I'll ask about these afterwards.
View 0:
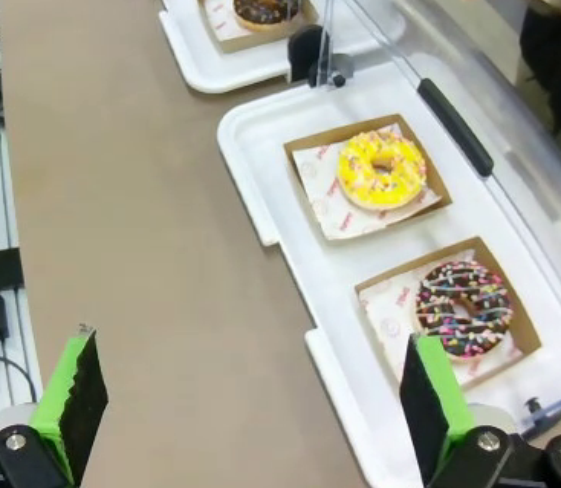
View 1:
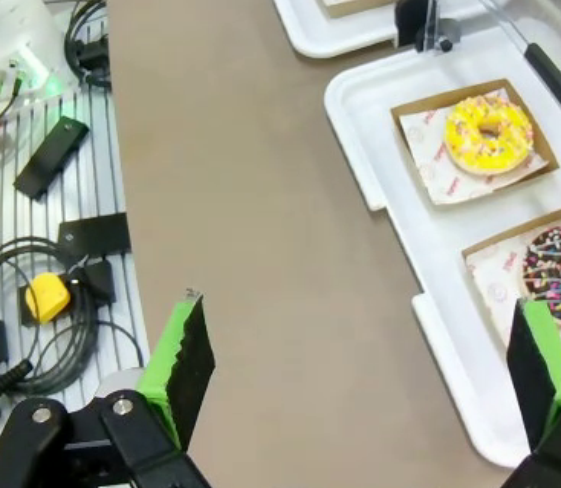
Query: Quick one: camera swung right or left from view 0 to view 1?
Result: Left
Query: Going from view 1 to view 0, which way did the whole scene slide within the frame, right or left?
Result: Left
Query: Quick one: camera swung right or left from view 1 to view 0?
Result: Right
